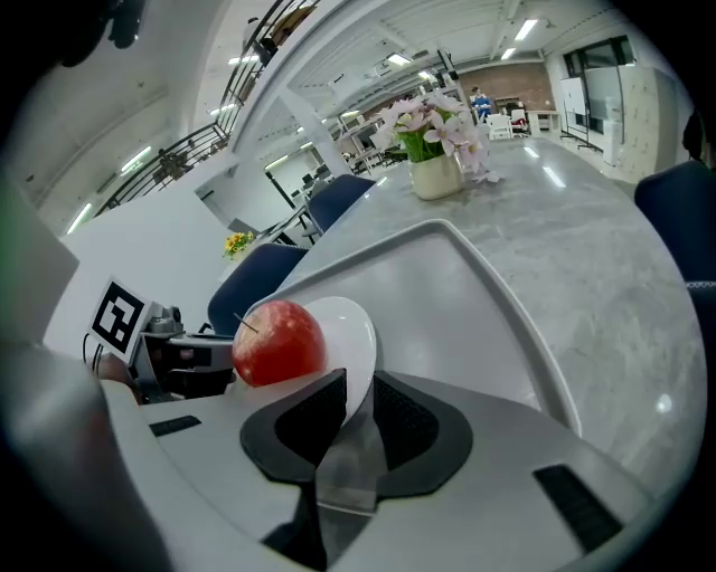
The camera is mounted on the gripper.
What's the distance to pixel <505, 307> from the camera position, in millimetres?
112 millimetres
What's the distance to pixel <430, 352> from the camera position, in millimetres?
127 millimetres
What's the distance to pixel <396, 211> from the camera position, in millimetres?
341 millimetres
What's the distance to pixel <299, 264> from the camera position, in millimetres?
417 millimetres
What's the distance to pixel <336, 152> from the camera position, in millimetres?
2194 millimetres
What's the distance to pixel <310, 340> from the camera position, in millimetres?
140 millimetres
